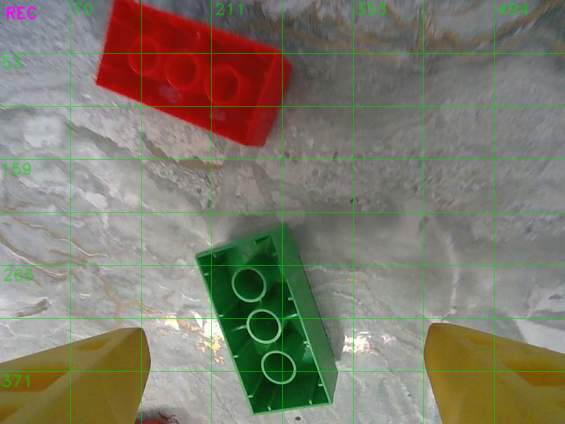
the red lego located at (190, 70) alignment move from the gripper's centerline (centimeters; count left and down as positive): [3, -7]
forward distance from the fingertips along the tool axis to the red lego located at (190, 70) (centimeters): 6
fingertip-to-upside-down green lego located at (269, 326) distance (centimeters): 4
